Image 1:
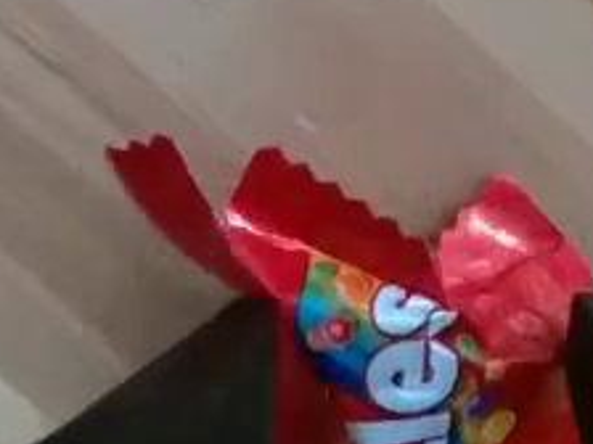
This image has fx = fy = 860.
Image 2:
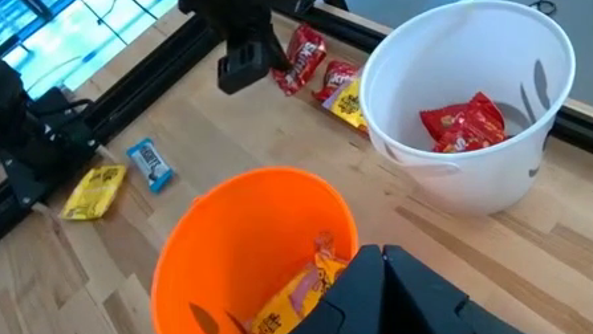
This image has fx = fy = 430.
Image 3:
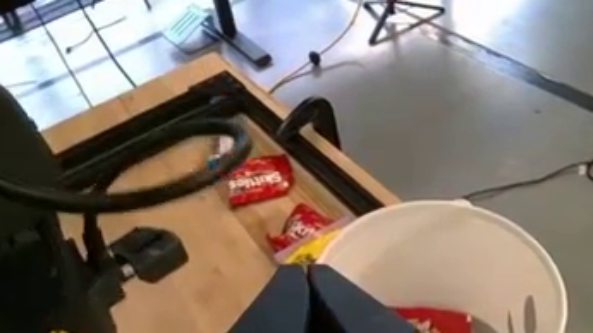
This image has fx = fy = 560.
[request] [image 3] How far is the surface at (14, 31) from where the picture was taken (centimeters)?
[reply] 336.8
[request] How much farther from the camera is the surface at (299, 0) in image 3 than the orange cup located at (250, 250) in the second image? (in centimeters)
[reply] 268.0
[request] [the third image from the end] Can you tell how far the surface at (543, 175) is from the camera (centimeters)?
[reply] 12.0
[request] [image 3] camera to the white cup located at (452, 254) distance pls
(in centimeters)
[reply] 39.5
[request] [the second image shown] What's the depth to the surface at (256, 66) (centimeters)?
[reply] 42.7
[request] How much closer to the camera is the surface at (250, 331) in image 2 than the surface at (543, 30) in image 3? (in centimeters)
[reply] 202.7
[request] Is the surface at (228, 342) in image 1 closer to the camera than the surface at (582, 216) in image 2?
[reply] Yes
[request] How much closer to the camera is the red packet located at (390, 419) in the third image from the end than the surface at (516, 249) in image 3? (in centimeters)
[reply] 25.7
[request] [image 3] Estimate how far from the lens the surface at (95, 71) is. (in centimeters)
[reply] 282.0
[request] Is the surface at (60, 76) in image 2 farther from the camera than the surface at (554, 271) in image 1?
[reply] Yes
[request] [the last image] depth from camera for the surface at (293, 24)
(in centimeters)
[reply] 284.3
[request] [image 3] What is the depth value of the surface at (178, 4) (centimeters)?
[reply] 324.1
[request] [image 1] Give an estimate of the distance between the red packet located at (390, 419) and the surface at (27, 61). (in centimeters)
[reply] 7.4
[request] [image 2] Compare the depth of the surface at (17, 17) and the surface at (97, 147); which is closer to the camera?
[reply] surface at (97, 147)
